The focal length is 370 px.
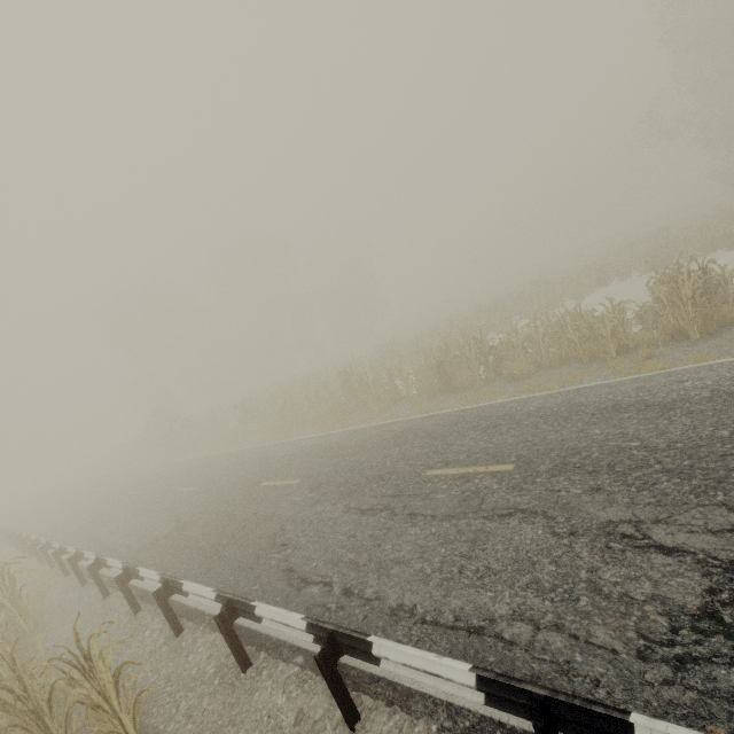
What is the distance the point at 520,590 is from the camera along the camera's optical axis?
4070 millimetres

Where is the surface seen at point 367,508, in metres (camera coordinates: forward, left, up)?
(7.07, -0.01, -2.73)

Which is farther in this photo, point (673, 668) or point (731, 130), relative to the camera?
point (731, 130)

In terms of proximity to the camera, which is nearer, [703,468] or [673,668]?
[673,668]

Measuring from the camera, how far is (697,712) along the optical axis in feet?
8.53

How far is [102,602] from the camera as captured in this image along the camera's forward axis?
848cm

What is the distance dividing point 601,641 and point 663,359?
7.74 metres

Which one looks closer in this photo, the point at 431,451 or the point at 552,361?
the point at 431,451

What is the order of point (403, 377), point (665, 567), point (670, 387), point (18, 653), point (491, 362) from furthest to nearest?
point (403, 377) → point (491, 362) → point (18, 653) → point (670, 387) → point (665, 567)

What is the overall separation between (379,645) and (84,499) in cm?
2581

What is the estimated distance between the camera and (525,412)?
841 cm

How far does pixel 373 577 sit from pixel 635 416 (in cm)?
513

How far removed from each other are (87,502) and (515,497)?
2380cm

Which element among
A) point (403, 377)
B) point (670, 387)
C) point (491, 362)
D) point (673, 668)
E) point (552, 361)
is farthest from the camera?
point (403, 377)

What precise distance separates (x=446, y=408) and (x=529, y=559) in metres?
7.03

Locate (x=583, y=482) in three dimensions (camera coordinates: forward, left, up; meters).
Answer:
(5.25, -3.09, -1.65)

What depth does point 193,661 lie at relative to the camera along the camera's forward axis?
5426 mm

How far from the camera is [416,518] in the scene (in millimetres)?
6086

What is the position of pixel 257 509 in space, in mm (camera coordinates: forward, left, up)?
(9305, 2777, -3620)

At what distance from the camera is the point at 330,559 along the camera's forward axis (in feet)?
19.9
